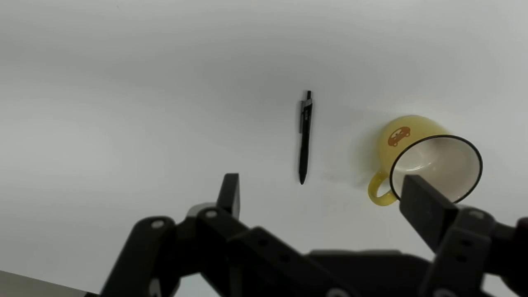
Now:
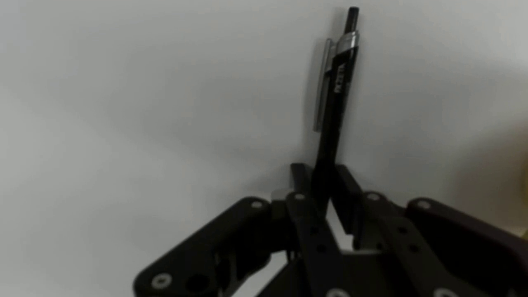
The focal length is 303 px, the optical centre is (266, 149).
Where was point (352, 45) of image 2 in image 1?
[310, 103]
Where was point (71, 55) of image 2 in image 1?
[206, 110]
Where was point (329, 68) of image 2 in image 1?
[302, 111]
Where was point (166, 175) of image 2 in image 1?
[240, 153]
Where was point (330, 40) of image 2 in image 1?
[302, 101]
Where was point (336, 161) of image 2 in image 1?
[309, 147]
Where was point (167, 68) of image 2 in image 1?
[242, 113]
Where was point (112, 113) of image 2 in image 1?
[220, 130]
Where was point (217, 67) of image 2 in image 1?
[261, 111]
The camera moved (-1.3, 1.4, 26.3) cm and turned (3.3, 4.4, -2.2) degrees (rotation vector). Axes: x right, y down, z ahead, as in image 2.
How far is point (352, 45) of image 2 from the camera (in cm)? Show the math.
Same point in image 1: (310, 103)
Lens distortion: small
Corrected for the turn = (310, 103) rotated by (-3.3, -4.4, 2.2) degrees = (288, 122)
Parallax in y = 122 − 45 = 77 px
Pixels from centre = 122 − 149 = -27 px
Depth = (focal length × move down − pixels from centre × move ahead) / parallax = (303 × 1.4 − (-27) × 26.3) / 77 = (424.2 − (-710.1)) / 77 = 1134.3 / 77 = 14.7 cm
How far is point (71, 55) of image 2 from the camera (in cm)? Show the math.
Same point in image 1: (206, 110)
Lens distortion: small
Corrected for the turn = (206, 110) rotated by (-3.3, -4.4, 2.2) degrees = (183, 124)
Parallax in x = 183 − 71 = 112 px
Pixels from centre = 183 − 266 = -83 px
Depth = (focal length × move right − pixels from centre × move ahead) / parallax = (303 × (-1.3) − (-83) × 26.3) / 112 = (-393.9 − (-2182.9)) / 112 = 1789 / 112 = 16.0 cm
